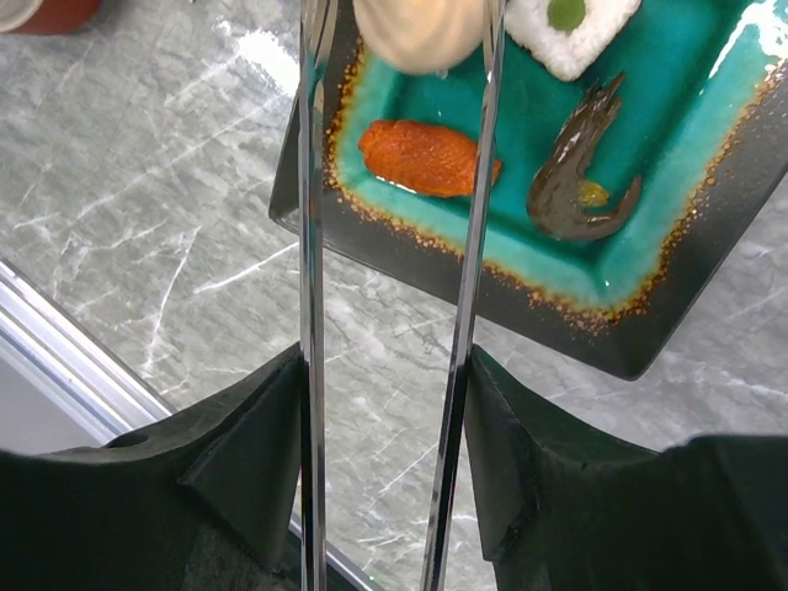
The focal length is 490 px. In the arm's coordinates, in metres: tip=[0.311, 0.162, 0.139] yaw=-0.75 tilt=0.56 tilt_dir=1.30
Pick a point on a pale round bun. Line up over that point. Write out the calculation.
Pale round bun: at (416, 36)
Spot straight below the gripper: (453, 253)
Offset right in the picture: about -0.013 m
Offset up in the picture: about 0.096 m
Picture right, in the arm's axes = (cos(yaw), sin(yaw)) = (cos(-0.75), sin(-0.75)) = (0.732, -0.682)
Picture up, in the arm's axes = (-sin(yaw), cos(yaw)) = (0.682, 0.732)
Move = offset right * picture right + offset up * picture up = -0.013 * (0.732, -0.682) + 0.096 * (0.682, 0.732) = (0.056, 0.079) m
Goal = tip + move = (0.311, 0.162) + (0.056, 0.079) = (0.367, 0.241) m
Distance to move = sqrt(0.056^2 + 0.079^2) = 0.097 m
Lined up already (within 0.02 m)? 0.097 >= 0.02, so no
